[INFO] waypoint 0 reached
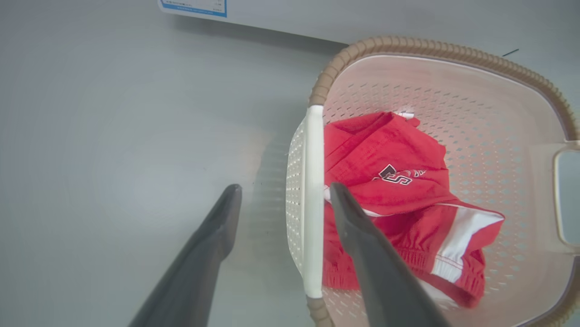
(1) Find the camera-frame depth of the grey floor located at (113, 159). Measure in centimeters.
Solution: The camera is 24.0 centimeters from the grey floor located at (113, 159).
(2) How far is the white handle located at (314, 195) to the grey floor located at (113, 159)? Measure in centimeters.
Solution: It's about 24.4 centimeters.
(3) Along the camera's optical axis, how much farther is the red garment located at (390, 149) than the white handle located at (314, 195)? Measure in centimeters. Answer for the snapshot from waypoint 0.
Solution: It's 12.7 centimeters deeper.
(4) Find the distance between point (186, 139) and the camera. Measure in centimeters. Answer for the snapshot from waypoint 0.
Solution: About 26.2 centimeters from the camera.
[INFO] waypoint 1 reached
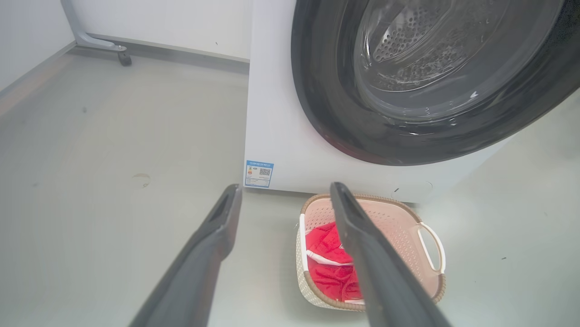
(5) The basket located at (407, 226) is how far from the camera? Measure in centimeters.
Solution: 55.2 centimeters, roughly.
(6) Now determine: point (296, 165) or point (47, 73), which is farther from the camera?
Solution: Point (47, 73) is the more distant one.
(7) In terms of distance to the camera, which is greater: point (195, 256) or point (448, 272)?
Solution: Point (448, 272) is further.
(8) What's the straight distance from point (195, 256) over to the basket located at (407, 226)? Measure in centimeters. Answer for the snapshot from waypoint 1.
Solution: 58.9 centimeters
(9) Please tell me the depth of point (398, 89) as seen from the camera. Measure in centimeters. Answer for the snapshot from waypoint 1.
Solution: Point (398, 89) sits about 41.0 centimeters away.
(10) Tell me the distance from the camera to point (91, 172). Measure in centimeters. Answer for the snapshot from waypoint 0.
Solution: I'd estimate 23.4 centimeters.
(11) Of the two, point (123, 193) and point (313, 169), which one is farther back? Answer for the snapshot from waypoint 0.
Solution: Point (123, 193) is deeper.
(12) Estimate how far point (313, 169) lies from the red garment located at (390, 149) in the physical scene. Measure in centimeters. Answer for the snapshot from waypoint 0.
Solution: They're about 15.9 centimeters apart.
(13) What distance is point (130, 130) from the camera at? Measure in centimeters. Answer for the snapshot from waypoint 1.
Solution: Point (130, 130) sits about 71.7 centimeters away.
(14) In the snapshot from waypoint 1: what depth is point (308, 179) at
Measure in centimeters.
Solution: 61.5 centimeters or so.
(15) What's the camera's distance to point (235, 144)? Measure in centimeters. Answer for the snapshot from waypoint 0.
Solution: 27.6 centimeters.
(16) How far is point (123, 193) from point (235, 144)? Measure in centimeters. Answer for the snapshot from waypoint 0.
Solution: It's about 13.5 centimeters.
